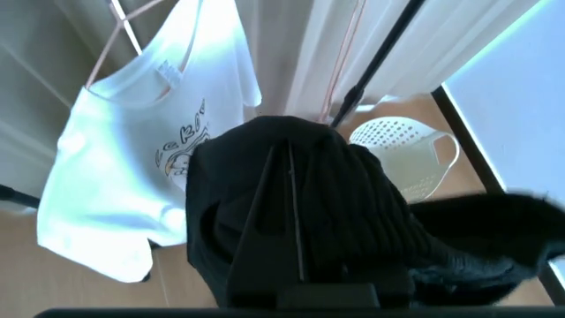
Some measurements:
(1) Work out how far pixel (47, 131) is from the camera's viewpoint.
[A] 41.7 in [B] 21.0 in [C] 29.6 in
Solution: C
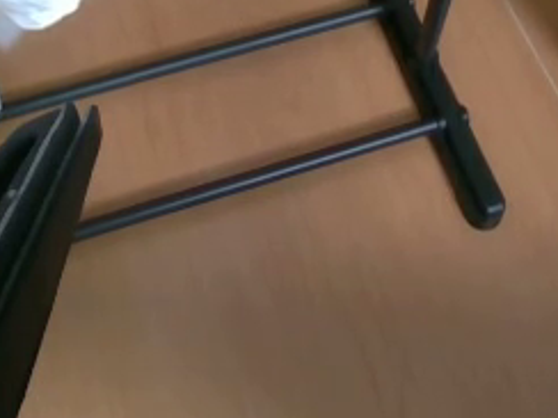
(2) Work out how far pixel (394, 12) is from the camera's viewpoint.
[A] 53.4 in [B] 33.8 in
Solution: B
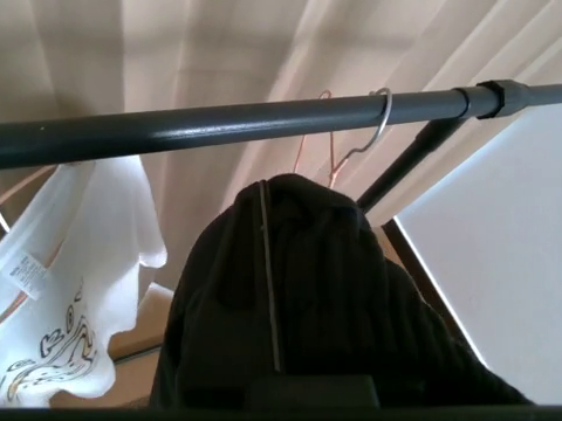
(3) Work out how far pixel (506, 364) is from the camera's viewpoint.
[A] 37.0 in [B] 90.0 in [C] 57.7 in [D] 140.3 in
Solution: C
